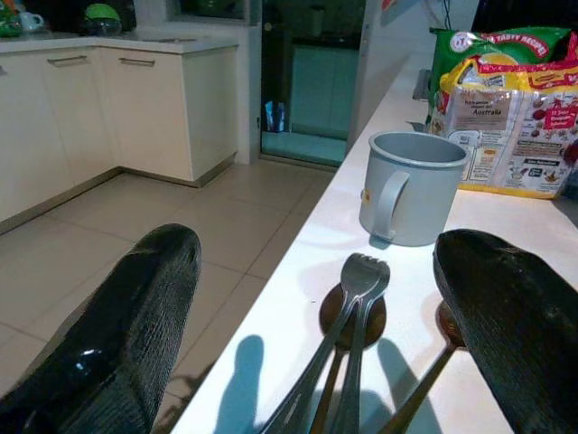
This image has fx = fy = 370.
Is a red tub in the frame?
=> No
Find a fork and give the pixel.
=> (348, 312)
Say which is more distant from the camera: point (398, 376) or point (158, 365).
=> Point (398, 376)
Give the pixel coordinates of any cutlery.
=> (353, 363)
